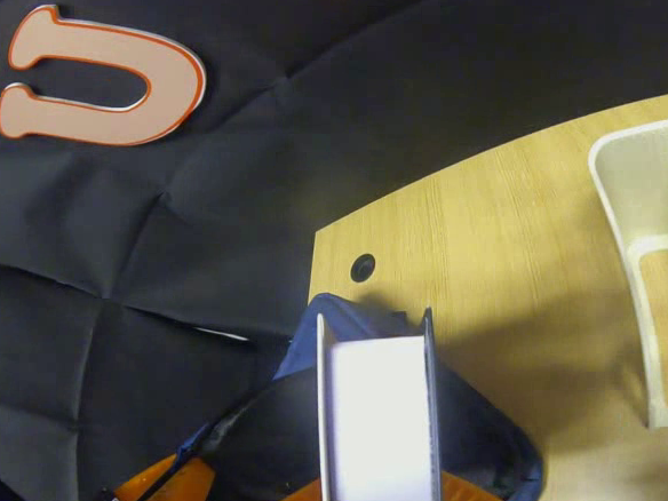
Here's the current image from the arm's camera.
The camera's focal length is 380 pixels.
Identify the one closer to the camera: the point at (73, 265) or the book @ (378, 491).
The book @ (378, 491).
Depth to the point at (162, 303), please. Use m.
0.660 m.
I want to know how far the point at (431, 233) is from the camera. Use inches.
22.4 in.
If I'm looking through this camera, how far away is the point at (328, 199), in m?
0.660 m.
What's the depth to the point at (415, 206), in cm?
61.6 cm.
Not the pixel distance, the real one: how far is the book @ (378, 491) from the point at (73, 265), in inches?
25.1 in.
